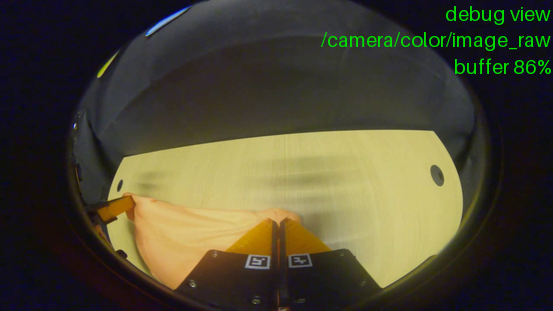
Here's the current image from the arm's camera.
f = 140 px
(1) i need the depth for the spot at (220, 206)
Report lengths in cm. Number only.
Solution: 16.4
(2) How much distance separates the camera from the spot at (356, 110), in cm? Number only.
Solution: 19.9
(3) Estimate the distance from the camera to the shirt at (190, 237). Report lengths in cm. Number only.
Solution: 13.1
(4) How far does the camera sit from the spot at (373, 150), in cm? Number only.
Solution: 19.1
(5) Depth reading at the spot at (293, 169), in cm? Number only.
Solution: 19.0
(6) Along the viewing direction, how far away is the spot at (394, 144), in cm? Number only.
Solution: 18.8
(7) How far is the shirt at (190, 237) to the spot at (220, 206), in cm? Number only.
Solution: 7.2
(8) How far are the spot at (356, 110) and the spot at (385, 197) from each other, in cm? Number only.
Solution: 16.6
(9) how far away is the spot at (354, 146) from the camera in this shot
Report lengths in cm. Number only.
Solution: 20.3
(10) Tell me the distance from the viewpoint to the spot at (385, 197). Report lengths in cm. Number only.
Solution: 13.4
